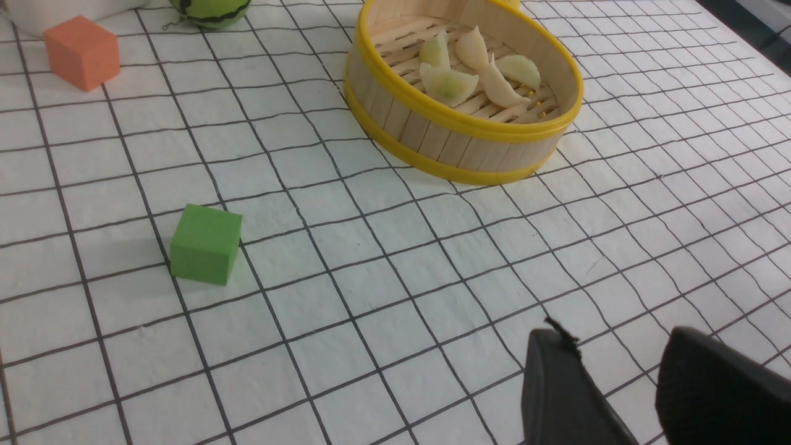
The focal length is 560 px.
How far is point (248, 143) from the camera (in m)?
0.458
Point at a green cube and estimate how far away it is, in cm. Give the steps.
Location: (204, 245)
Endpoints: (197, 280), (212, 209)
Apparent size = sqrt((212 - 197)^2 + (280 - 209)^2) = 73 px
Actual size: about 4.7 cm
Depth = focal length * actual size / apparent size = 560 * 4.7 / 73 = 36.1 cm
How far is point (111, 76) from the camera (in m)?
0.450
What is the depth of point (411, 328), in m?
0.394
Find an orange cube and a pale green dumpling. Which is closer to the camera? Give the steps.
Orange cube: at (81, 44), depth: about 41.0 cm
Pale green dumpling: at (517, 67), depth: about 55.6 cm
Compare the depths: 41.0 < 55.6
Answer: orange cube
